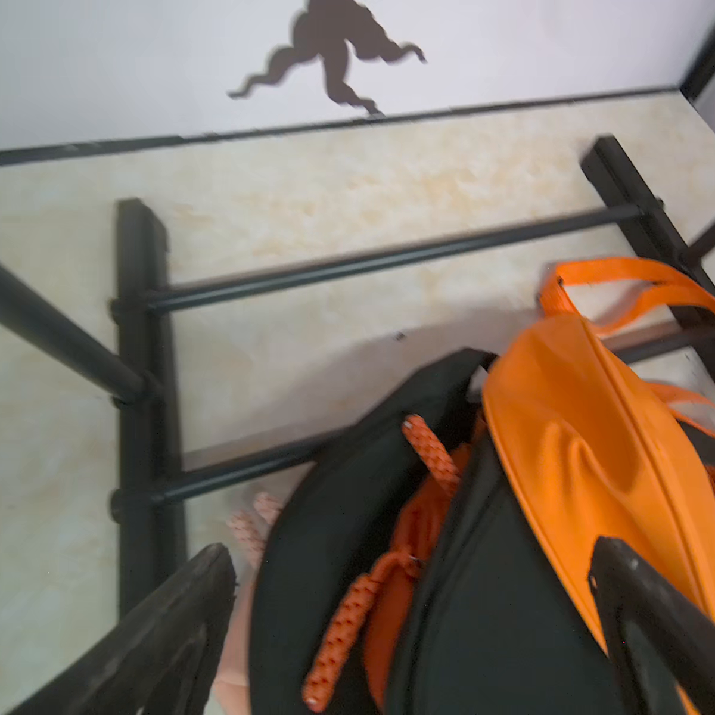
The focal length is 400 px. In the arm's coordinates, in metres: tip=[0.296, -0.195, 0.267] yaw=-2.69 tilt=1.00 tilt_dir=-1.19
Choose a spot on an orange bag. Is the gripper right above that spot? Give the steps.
Orange bag: at (606, 472)
Spot straight below the gripper: (376, 582)
Gap right in the image ~ 0.112 m
Gap up in the image ~ 0.045 m
Image right, in the arm's axes = (cos(yaw), sin(yaw)) = (cos(-2.69), sin(-2.69)) = (-0.900, -0.436)
Image up, in the arm's axes = (-sin(yaw), cos(yaw)) = (0.436, -0.900)
Move = gap right * image right + gap up * image up = 0.112 * (-0.900, -0.436) + 0.045 * (0.436, -0.900) = (-0.081, -0.089) m
New position = tip + move = (0.296, -0.195) + (-0.081, -0.089) = (0.215, -0.284) m
Length of the move = sqrt((-0.081)**2 + (-0.089)**2) = 0.120 m
Lined up (within 0.02 m)? 0.120 >= 0.02, so no
